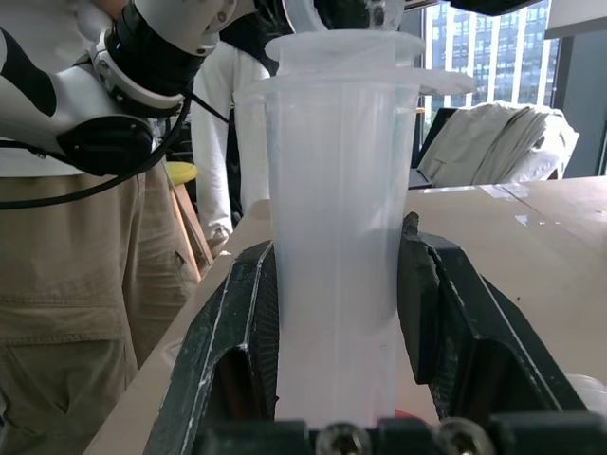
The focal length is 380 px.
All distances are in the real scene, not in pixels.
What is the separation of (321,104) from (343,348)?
58 millimetres

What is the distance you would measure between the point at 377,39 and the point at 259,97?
0.091 feet

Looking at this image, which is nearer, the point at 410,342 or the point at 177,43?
the point at 410,342

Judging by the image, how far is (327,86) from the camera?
2.98 inches

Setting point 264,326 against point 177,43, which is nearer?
point 264,326

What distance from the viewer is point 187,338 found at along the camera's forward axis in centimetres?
6.5

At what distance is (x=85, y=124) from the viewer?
0.248 meters

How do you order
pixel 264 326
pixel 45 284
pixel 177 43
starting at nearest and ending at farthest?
pixel 264 326 < pixel 177 43 < pixel 45 284

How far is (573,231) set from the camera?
1.365 feet

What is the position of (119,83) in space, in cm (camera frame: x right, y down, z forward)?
(-11.9, -9.6, 24.8)

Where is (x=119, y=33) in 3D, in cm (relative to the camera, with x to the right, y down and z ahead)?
(-11.2, -12.2, 23.4)

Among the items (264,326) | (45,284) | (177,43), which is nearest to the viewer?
(264,326)

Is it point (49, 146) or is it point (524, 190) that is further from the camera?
point (524, 190)

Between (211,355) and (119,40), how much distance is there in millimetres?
245

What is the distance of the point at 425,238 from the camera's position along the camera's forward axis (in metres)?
0.087

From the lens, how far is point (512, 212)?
492 millimetres

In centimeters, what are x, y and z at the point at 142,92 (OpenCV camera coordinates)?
(-10.6, -9.2, 25.3)

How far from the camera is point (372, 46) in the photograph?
0.252 feet

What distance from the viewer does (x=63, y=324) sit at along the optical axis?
0.569 meters

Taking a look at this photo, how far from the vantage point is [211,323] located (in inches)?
2.61

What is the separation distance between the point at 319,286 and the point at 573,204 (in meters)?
0.545

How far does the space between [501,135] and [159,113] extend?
1.029 m

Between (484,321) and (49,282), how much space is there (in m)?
0.628
